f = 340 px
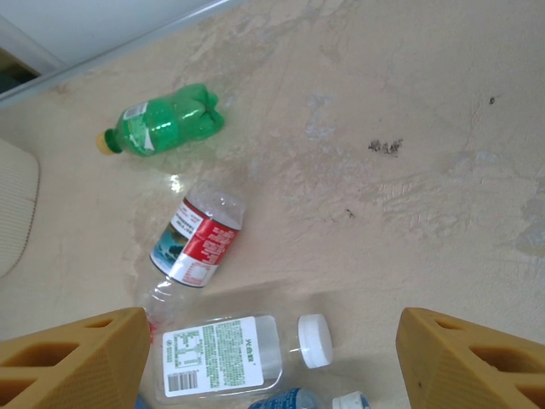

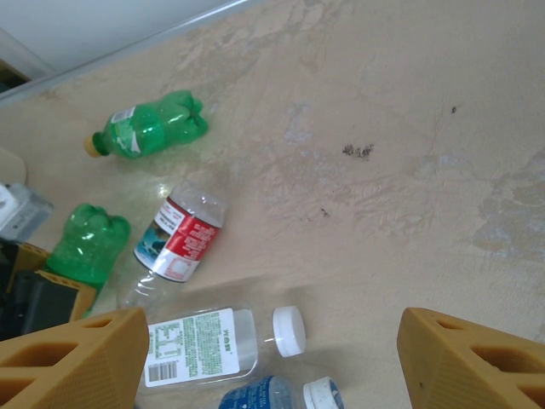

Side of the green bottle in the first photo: left.
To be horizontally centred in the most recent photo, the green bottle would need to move right.
